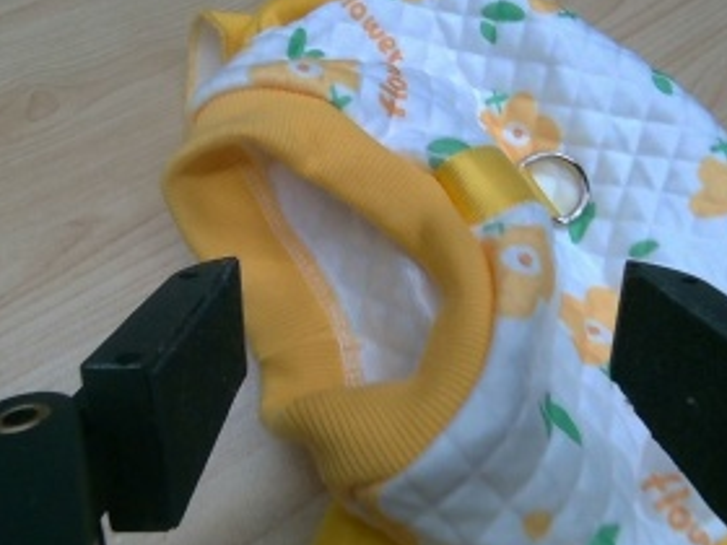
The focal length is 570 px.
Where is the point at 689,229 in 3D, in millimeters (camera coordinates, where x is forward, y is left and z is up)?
(157, -93, 12)

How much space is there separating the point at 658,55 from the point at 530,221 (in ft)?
0.469

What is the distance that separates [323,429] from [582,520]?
0.058 m

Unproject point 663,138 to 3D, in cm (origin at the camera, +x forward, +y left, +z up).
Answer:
(16.7, -9.1, 4.0)

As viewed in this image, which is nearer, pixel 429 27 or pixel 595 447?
pixel 595 447

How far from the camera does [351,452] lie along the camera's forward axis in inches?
4.60

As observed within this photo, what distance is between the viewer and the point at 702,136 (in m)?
0.164

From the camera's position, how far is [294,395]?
0.444 ft

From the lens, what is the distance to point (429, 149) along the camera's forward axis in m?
0.151

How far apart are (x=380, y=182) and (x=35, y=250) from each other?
0.373 ft

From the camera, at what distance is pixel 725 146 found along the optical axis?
0.532ft

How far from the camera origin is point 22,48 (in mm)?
220

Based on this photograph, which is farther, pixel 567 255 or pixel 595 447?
pixel 567 255

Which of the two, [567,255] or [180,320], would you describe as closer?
[180,320]

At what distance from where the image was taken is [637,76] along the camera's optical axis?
0.561 ft

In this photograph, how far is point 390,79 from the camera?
16.7 centimetres

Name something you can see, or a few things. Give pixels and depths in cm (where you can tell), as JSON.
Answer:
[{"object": "yellow collar", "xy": [346, 330], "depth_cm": 14.9}, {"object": "metal ring", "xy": [556, 188]}]
